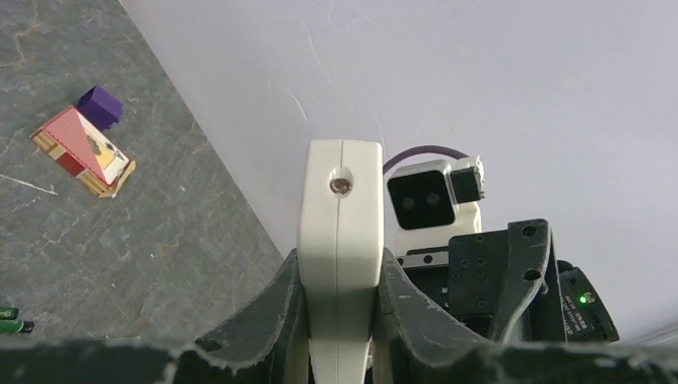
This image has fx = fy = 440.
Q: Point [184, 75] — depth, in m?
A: Close to 0.797 m.
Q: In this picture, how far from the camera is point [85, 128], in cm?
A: 50.8 cm, roughly.
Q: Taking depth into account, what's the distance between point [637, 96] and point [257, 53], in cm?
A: Just about 62.0 cm.
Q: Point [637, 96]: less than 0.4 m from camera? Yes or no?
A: no
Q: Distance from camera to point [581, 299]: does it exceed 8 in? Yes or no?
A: yes
